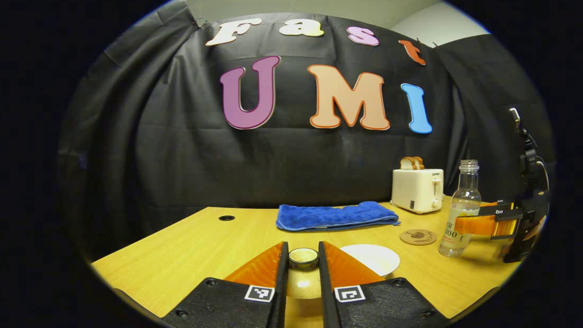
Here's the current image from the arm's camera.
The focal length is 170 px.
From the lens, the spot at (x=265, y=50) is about 611 millimetres away.
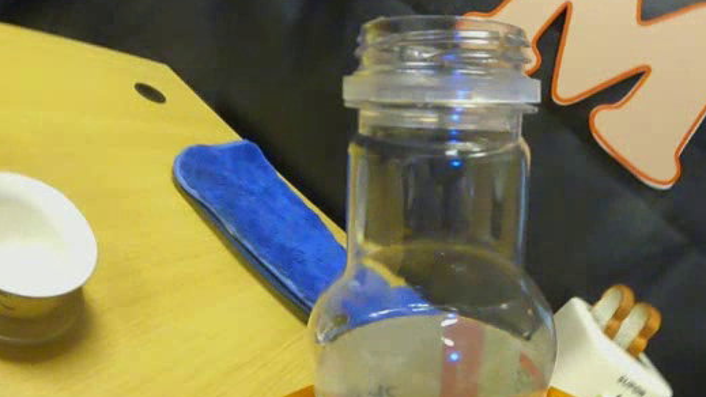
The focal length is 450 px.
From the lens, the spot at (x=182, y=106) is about 682 millimetres away.
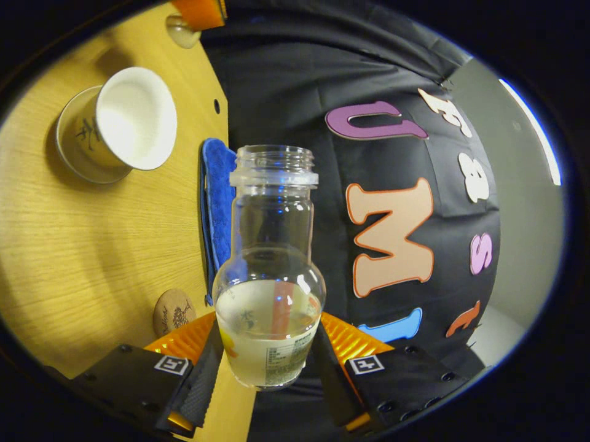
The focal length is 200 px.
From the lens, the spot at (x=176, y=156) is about 252 millimetres away.
